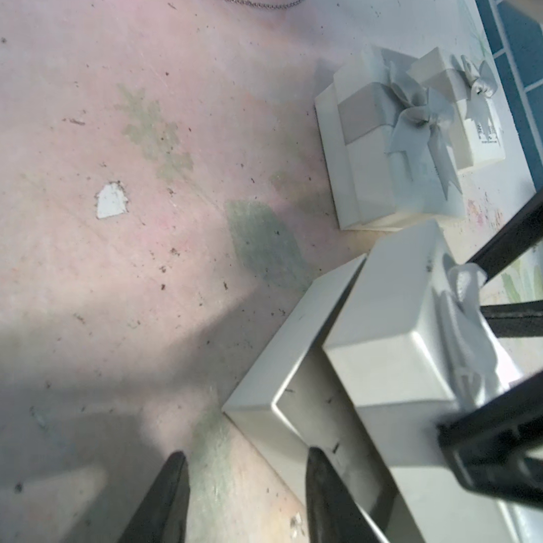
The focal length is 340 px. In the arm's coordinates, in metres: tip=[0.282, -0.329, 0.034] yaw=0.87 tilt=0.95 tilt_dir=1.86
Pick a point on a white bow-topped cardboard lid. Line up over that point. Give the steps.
White bow-topped cardboard lid: pixel (392, 334)
Where the gripper would land: (212, 443)
Error right in the picture ≈ 0.009 m
Error up in the picture ≈ 0.028 m
Picture right, in the arm's axes = (cos(yaw), sin(yaw)) = (cos(0.87), sin(0.87)) = (0.645, 0.764)
Picture up, in the arm's axes = (-sin(yaw), cos(yaw)) = (-0.764, 0.645)
Move = error right * picture right + error up * picture up = 0.009 * (0.645, 0.764) + 0.028 * (-0.764, 0.645) = (-0.016, 0.025) m
Goal = tip + move = (0.282, -0.329) + (-0.016, 0.025) = (0.266, -0.304) m
Distance to move = sqrt((-0.016)^2 + 0.025^2) = 0.030 m
Lined up already (within 0.02 m)? 0.030 >= 0.02, so no
